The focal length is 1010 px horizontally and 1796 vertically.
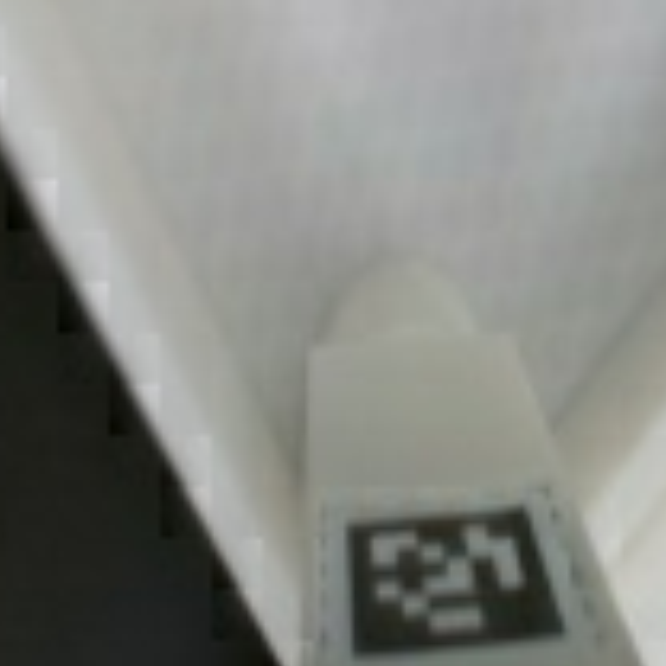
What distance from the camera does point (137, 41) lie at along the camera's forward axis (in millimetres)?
176

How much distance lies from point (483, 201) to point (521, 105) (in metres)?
0.012

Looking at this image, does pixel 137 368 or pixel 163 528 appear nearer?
pixel 137 368

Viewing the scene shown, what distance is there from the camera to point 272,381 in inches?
7.26

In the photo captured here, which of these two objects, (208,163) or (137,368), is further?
(208,163)

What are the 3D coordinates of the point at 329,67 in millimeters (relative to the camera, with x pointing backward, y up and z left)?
(-176, 26, 0)

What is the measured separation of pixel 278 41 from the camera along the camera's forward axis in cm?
17.5

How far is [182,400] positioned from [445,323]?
4.6 centimetres

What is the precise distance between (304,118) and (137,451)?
47 mm

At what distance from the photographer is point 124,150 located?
0.177 meters

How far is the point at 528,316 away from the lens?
0.595 ft

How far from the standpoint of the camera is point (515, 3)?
0.568ft

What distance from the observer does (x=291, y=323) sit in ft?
0.599

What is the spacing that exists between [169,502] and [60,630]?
0.025 m

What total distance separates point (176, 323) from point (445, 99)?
51mm

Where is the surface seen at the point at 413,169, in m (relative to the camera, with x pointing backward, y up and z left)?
(-0.178, 0.016, -0.014)

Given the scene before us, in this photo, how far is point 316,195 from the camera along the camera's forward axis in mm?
179

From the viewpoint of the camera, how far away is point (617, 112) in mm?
175

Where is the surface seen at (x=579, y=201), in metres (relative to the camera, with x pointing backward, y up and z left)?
(-0.178, 0.013, -0.044)

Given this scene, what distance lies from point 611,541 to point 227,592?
0.074 metres
